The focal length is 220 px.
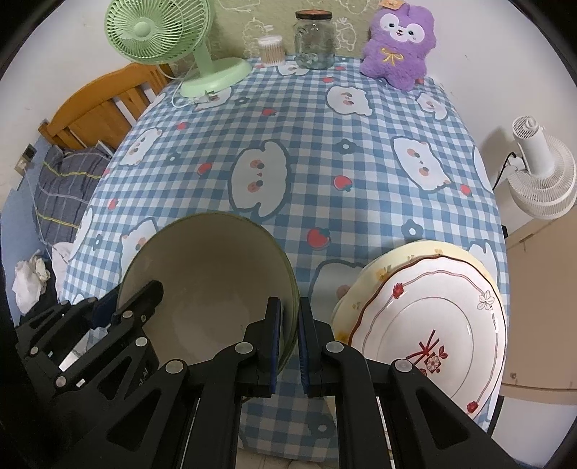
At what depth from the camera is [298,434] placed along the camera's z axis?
0.165 metres

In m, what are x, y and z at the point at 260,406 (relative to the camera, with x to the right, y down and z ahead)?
(-0.025, 0.157, 0.179)

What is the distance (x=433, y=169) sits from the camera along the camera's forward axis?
25.1 cm

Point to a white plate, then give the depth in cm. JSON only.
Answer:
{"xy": [432, 324], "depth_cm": 16.5}

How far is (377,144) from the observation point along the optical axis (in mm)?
270

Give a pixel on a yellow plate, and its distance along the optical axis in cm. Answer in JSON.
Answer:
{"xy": [407, 252], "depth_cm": 17.4}

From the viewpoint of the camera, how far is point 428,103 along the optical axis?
29.8 centimetres

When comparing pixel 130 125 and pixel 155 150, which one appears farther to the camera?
pixel 130 125

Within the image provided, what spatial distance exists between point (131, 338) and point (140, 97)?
0.775 metres

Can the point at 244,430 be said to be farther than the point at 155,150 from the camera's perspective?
No

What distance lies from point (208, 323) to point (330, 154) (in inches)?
9.57

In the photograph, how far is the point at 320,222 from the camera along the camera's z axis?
23.8 centimetres

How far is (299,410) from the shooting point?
0.175 meters

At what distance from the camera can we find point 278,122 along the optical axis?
30.0cm

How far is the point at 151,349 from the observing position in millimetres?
85

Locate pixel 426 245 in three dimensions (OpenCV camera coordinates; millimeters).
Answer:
(128, -2, 174)

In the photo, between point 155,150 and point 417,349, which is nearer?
point 417,349

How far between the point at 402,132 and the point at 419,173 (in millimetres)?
84

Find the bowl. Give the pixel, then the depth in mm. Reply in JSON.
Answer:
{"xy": [216, 281], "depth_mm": 150}

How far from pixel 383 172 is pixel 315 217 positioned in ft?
0.364
